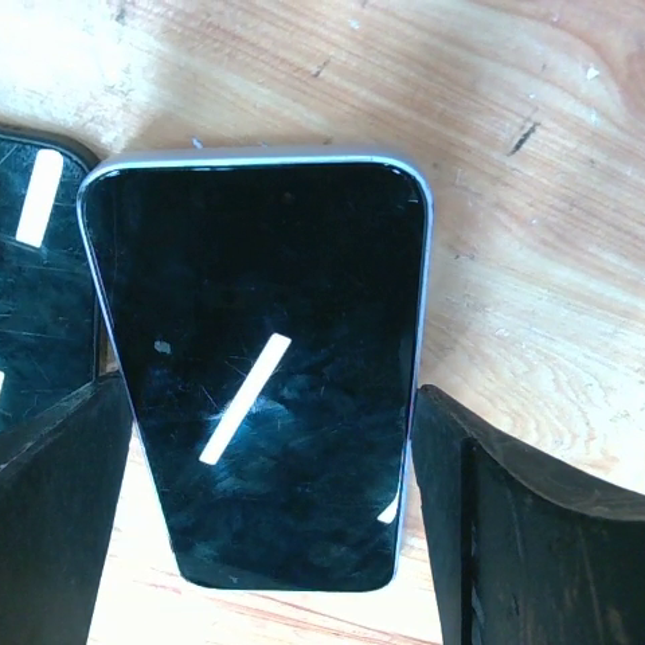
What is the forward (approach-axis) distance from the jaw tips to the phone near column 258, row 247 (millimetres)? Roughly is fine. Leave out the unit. 5
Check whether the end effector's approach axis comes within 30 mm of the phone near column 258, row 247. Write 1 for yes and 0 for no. 0
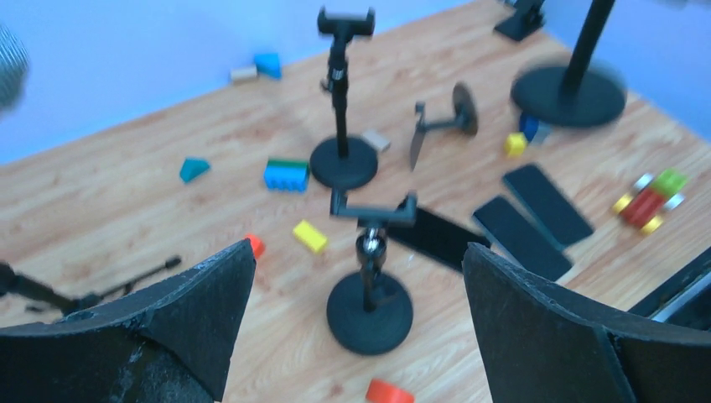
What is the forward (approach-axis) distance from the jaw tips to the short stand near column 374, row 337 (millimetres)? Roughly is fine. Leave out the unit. 71
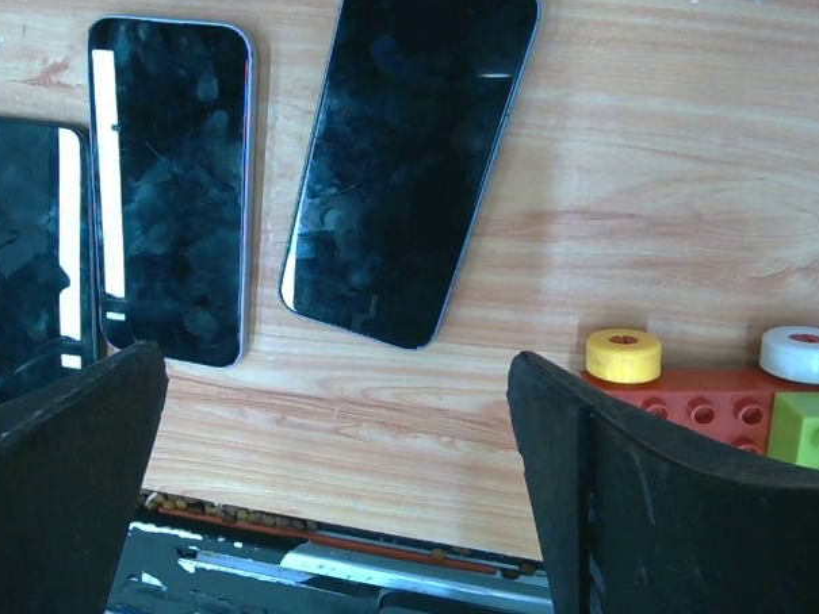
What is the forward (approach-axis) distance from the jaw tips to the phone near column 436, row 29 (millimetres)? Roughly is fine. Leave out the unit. 125
